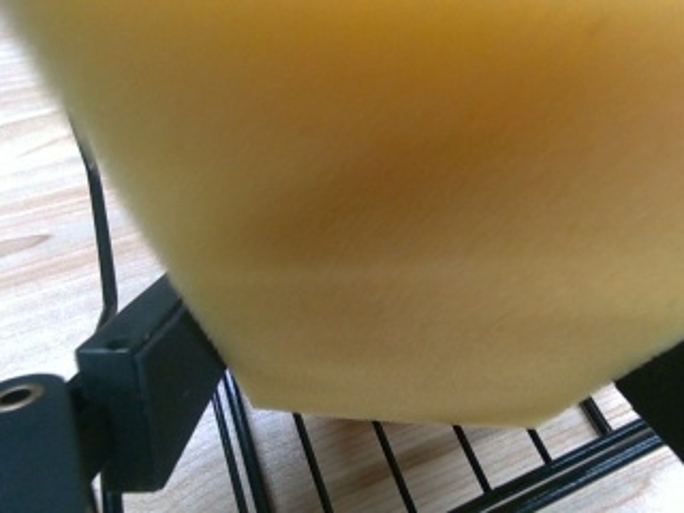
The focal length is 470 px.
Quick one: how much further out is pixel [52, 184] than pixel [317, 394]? Depth difference is 10.6 cm.
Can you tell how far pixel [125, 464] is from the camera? I'd estimate 7.0 cm.
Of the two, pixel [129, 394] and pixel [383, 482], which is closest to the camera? Pixel [129, 394] is nearer.
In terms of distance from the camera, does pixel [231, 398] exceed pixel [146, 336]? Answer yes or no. yes
